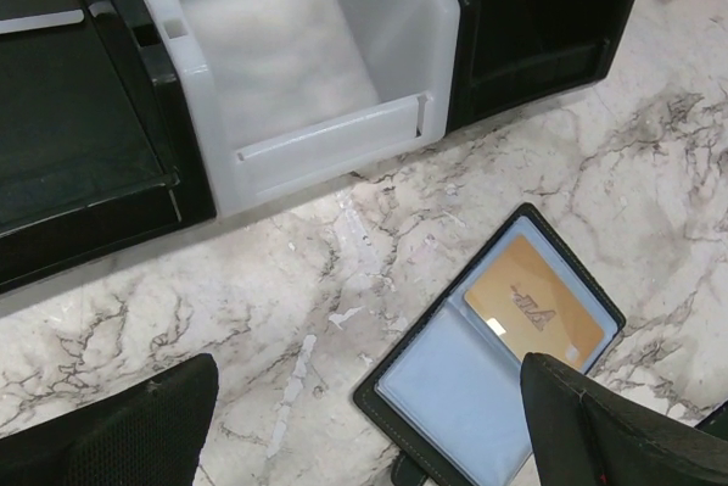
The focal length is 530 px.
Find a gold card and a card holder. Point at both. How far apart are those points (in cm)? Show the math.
Gold card: pixel (520, 297), depth ≈ 30.6 cm
Card holder: pixel (452, 423), depth ≈ 28.4 cm
Gap in the image plane ≈ 7.9 cm
Depth gap = 30.6 - 28.4 = 2.2 cm
Distance = √(gap in the image plane² + depth gap²) = √(7.9² + 2.2²) = 8.2 cm
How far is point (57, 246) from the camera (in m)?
0.200
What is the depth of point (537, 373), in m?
0.136
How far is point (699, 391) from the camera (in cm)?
36.7
